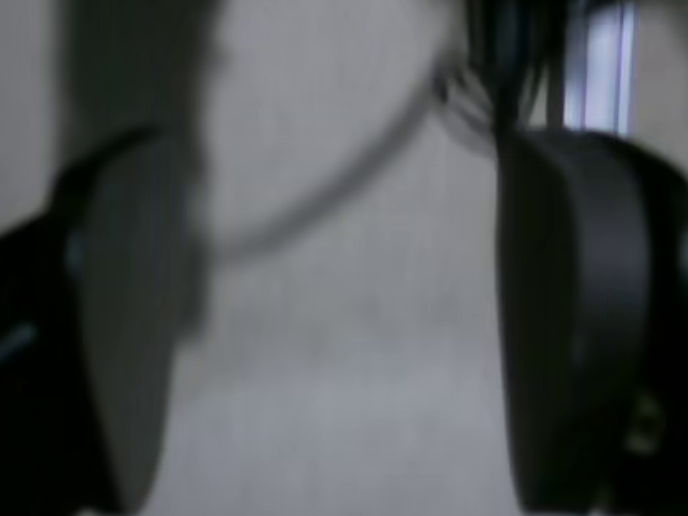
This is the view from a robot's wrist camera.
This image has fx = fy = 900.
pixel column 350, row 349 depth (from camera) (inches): 8.8
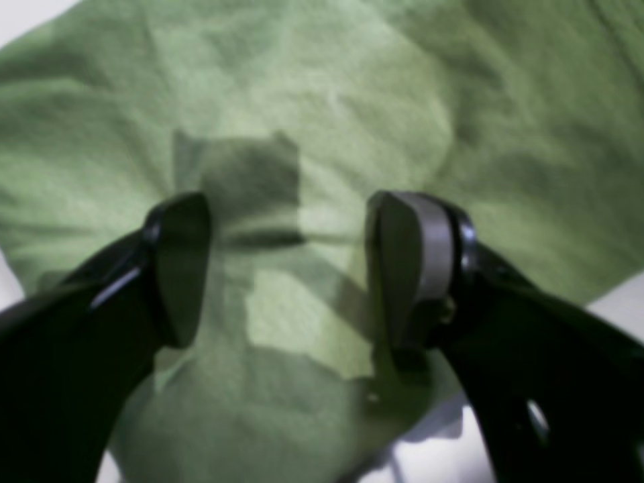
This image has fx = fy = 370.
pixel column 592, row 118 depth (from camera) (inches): 4.4
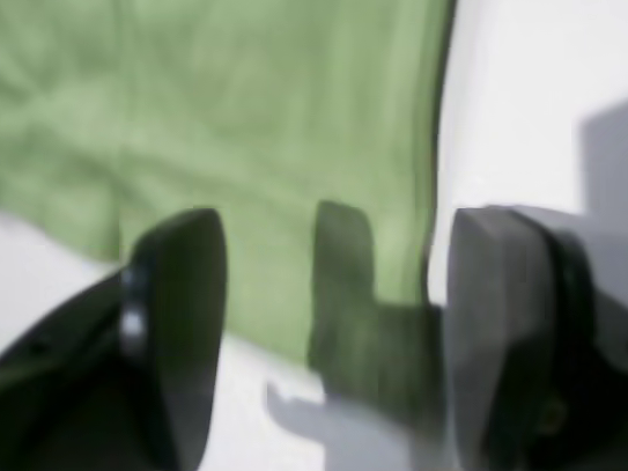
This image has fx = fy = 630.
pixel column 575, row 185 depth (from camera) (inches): 4.5
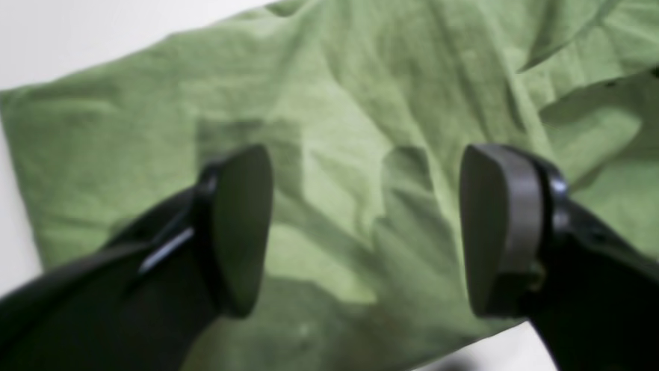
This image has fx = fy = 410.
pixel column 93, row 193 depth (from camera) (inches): 7.0
